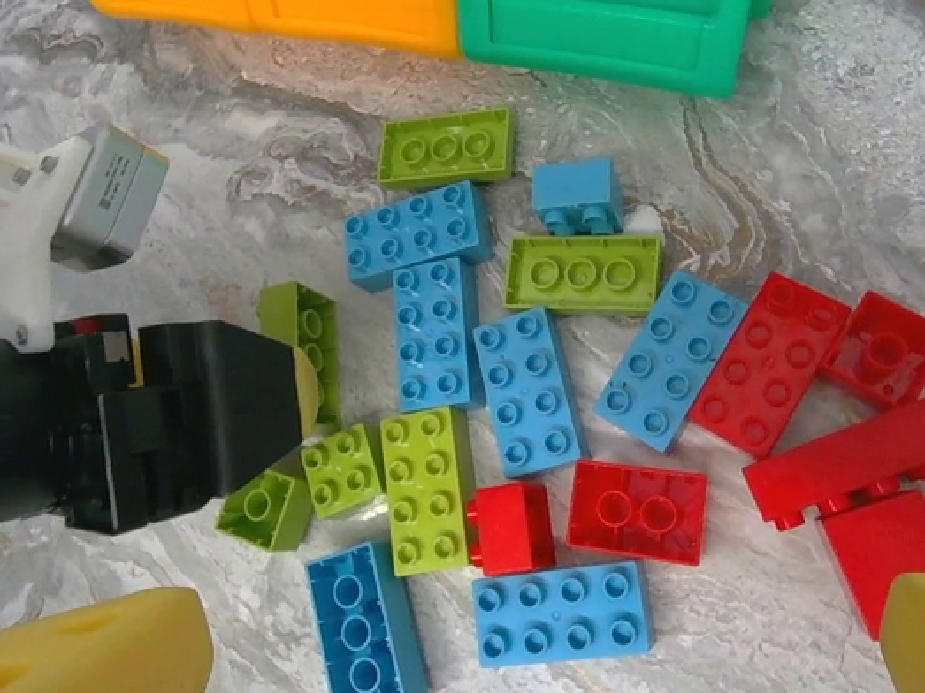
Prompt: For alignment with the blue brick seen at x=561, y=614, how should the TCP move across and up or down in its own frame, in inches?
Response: Move the gripper 0.3 in to the right and 4.7 in down.

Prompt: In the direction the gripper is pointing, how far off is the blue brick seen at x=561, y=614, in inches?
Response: Around 4.6 in to go.

